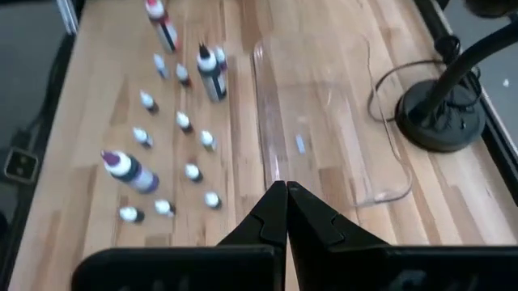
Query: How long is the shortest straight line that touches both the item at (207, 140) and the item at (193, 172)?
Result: ~0.037 meters
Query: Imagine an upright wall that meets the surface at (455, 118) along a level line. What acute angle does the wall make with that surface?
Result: ~87°
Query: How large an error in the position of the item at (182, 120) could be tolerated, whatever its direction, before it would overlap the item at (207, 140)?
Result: ~0.035 meters
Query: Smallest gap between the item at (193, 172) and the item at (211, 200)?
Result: ~0.031 meters
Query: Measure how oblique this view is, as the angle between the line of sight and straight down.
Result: ~24°
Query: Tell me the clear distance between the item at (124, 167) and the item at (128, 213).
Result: ~0.023 meters
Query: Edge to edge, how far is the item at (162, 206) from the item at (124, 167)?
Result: ~0.028 meters
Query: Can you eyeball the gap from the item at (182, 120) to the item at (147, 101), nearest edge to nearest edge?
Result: ~0.035 meters
